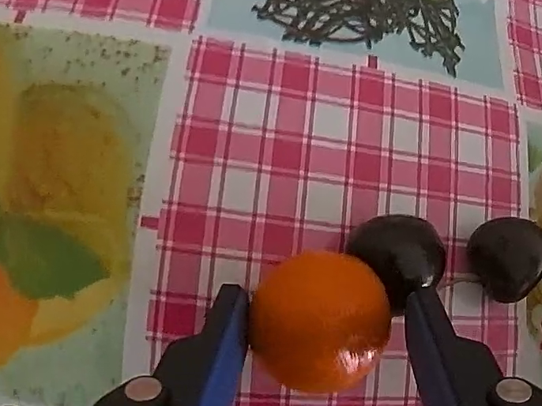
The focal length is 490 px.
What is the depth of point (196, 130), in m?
0.146
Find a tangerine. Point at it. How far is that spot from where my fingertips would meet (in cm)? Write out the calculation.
Where the fingertips would meet: at (321, 296), depth: about 13.1 cm
Tangerine: at (320, 317), depth: about 11.1 cm
Forward = object depth - fingertip depth = 11.1 - 13.1 = -2.0 cm
Right of the fingertips: about 0.0 cm
Down from the fingertips: about 0.0 cm
Straight-line distance = sqrt(forward^2 + right^2 + down^2) = sqrt((-2.0)^2 + 0.0^2 + 0.0^2) = 2.0 cm
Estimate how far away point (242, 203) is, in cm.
14.4
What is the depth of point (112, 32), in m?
0.145
